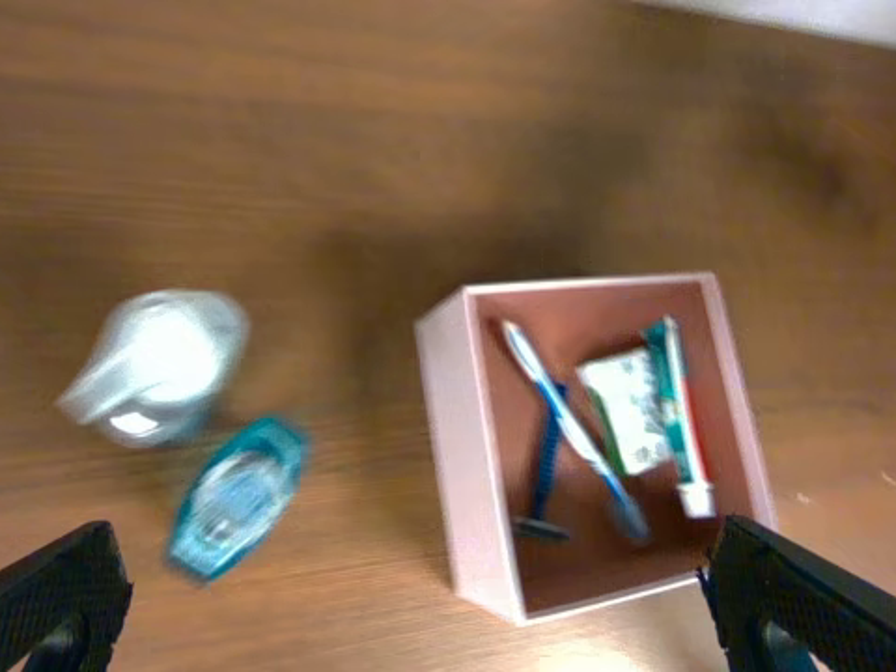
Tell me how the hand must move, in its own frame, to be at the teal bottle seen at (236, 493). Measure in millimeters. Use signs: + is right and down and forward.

-66, 74, 100

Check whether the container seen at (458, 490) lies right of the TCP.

yes

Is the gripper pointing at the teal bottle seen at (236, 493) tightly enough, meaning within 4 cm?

no

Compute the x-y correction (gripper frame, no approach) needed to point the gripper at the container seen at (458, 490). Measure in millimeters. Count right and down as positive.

24, 188

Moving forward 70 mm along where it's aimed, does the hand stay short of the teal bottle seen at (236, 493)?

yes

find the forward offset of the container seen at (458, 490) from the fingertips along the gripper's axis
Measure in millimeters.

238

